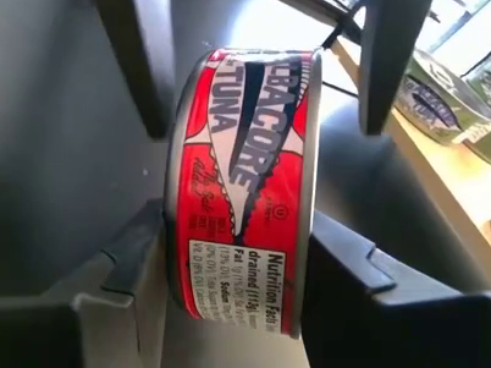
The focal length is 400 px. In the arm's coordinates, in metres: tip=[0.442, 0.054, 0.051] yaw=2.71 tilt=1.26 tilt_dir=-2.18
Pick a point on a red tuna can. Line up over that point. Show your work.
Red tuna can: pixel (246, 192)
Spot straight below the gripper: (231, 216)
Error right in the picture ≈ -0.011 m (measured parallel to the ground, though from here the point appears right of the landing spot)
Error up in the picture ≈ -0.013 m (measured parallel to the ground, though from here the point appears above the landing spot)
Picture right, in the arm's axes = (cos(yaw), sin(yaw)) = (cos(2.71), sin(2.71)) = (-0.908, 0.418)
Picture up, in the arm's axes = (-sin(yaw), cos(yaw)) = (-0.418, -0.908)
Move = error right × picture right + error up × picture up = -0.011 × (-0.908, 0.418) + (-0.013) × (-0.418, -0.908) = (0.015, 0.007) m
Target = tip + move = (0.442, 0.054) + (0.015, 0.007) = (0.457, 0.061) m
Distance to move = √(0.015² + 0.007²) = 0.017 m
Lined up before the move (within 0.02 m)? 0.017 < 0.02, so yes
